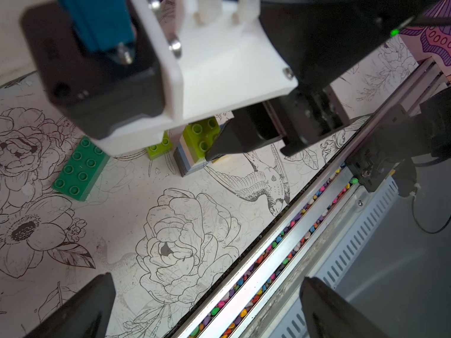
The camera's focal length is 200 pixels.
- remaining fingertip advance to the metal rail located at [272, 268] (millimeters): 135
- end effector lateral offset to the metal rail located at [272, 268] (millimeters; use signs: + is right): +89
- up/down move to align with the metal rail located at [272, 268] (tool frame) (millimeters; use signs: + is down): +151
